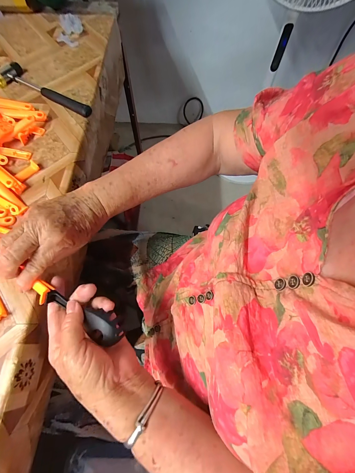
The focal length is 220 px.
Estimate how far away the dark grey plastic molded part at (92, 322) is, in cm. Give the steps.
Opposite edges: (52, 290), (117, 342)
True size ≈ 9.5 cm
Size in the image = √((117 - 52)² + (342 - 290)²) = 83 px
Depth = focal length · true size / size in the image = 220 · 9.5 / 83 = 25.2 cm
